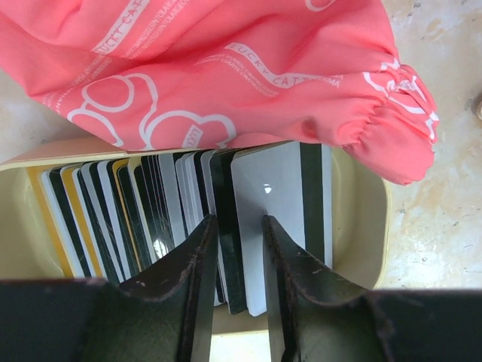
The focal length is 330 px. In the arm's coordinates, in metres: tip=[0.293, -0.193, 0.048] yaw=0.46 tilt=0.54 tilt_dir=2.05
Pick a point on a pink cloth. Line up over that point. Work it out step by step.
Pink cloth: at (169, 73)
Spot straight below the gripper: (240, 223)
Gap right in the picture ≈ -0.023 m
Gap up in the picture ≈ 0.065 m
Picture right, in the arm's axes = (cos(yaw), sin(yaw)) = (cos(0.46), sin(0.46)) = (0.896, 0.444)
Picture up, in the arm's axes = (-sin(yaw), cos(yaw)) = (-0.444, 0.896)
Move = gap right * picture right + gap up * picture up = -0.023 * (0.896, 0.444) + 0.065 * (-0.444, 0.896) = (-0.049, 0.048) m
Goal = tip + move = (0.293, -0.193) + (-0.049, 0.048) = (0.244, -0.145) m
Length of the move = sqrt((-0.049)^2 + 0.048^2) = 0.069 m
Lined up to begin with (within 0.02 m)? 0.069 >= 0.02, so no
